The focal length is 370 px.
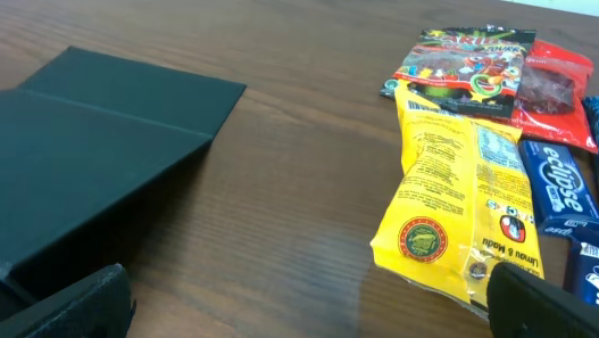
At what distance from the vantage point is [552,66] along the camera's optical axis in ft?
1.124

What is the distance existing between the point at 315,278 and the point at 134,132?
0.617ft

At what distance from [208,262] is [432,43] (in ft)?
1.039

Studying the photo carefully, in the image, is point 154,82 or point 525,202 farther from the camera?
point 154,82

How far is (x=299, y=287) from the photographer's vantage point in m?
0.230

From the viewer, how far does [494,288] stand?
0.304 ft

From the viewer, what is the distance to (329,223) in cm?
26.0

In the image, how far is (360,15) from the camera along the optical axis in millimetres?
461

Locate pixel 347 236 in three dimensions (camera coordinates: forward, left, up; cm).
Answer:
(25.4, -3.3, -4.6)

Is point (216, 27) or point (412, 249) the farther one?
point (216, 27)

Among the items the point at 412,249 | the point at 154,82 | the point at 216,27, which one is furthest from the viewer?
the point at 216,27

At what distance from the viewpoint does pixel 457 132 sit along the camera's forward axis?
0.857 feet

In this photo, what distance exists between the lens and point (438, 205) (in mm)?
224

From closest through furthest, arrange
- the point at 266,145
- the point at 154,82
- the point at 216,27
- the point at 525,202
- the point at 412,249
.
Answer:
the point at 412,249 < the point at 525,202 < the point at 266,145 < the point at 154,82 < the point at 216,27

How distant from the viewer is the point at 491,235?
0.218 metres

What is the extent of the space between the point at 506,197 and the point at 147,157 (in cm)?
24.9

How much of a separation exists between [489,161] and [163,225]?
229mm

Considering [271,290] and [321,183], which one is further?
[321,183]

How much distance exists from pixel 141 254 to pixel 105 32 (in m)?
0.292

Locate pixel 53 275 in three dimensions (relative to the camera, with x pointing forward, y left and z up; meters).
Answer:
(0.228, 0.150, -0.065)

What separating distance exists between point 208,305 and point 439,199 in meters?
0.153

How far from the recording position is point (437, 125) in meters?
0.263

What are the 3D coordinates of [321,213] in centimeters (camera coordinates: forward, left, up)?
(26.6, -1.6, -3.2)
